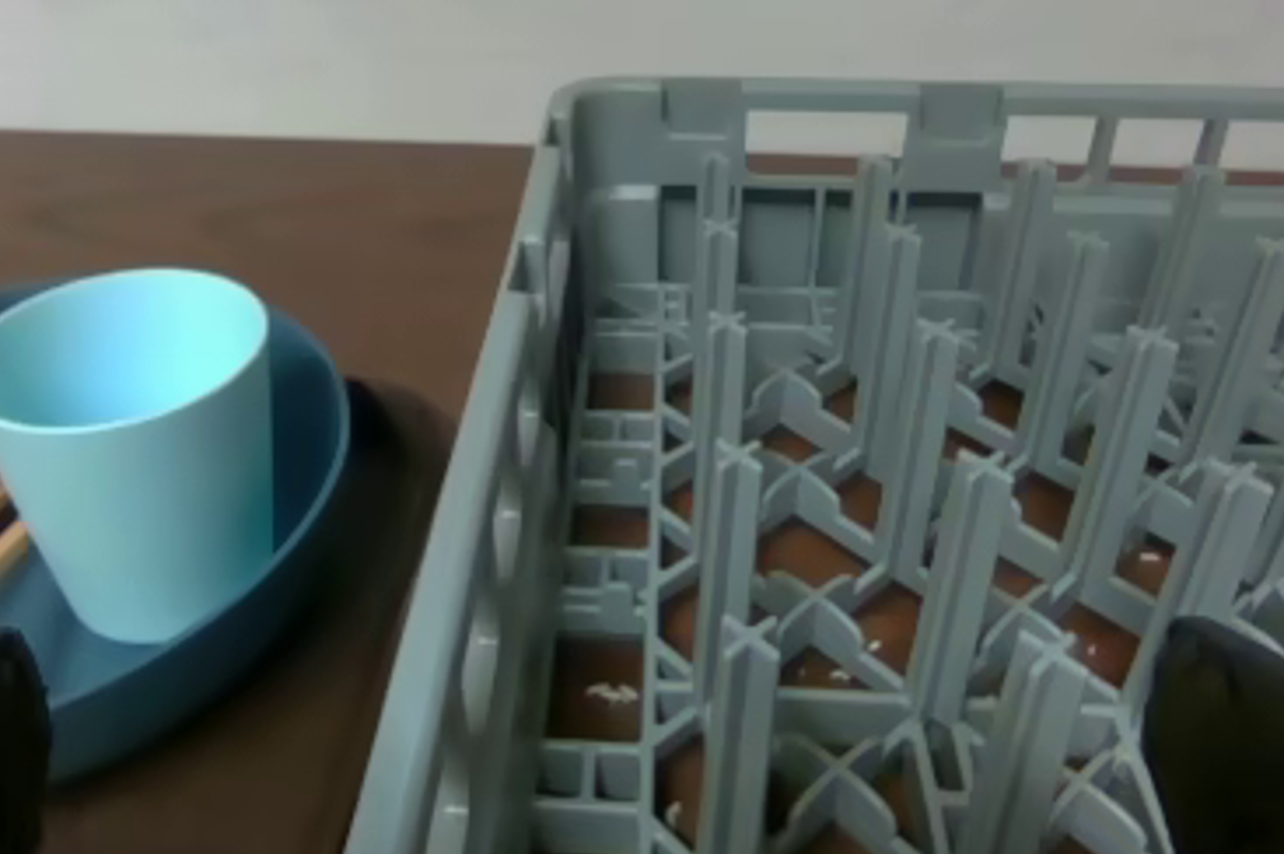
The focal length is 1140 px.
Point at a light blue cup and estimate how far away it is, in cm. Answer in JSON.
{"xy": [110, 376], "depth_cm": 31.6}
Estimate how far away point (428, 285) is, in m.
0.492
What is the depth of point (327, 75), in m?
0.615
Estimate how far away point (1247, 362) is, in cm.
31.6
